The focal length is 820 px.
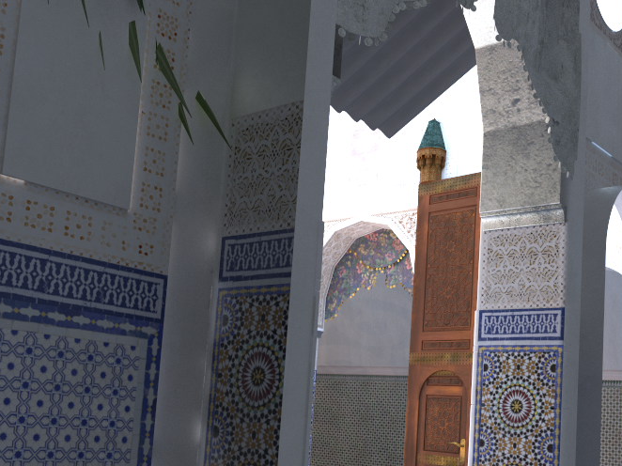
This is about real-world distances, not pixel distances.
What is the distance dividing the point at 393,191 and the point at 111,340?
4.40 metres

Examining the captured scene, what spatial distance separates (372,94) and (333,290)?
3.21 m

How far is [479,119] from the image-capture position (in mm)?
5449

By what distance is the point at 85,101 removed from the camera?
4.97ft

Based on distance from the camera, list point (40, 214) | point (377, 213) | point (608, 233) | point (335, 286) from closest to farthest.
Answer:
point (40, 214) < point (608, 233) < point (377, 213) < point (335, 286)

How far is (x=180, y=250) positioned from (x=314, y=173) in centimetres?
33

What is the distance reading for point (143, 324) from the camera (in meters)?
1.56

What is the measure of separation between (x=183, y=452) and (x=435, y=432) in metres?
3.67

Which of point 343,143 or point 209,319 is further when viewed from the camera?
point 343,143

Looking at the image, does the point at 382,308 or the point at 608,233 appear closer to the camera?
the point at 608,233

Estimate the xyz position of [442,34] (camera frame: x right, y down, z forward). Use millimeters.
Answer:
(480, -721, 3112)

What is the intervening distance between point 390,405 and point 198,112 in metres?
6.78

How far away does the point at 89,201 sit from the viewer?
4.94 feet

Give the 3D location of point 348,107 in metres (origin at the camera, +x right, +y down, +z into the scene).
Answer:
(0.15, -0.49, 3.31)

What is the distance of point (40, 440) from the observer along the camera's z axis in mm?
1375

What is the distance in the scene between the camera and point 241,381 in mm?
1614

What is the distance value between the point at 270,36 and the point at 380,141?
423cm

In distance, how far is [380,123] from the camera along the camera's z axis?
3.40 m

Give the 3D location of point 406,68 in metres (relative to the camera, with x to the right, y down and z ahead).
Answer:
(0.36, -0.62, 3.19)

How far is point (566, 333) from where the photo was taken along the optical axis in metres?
2.33

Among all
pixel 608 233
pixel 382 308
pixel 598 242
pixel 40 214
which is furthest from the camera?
pixel 382 308

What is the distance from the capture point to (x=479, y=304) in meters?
2.53
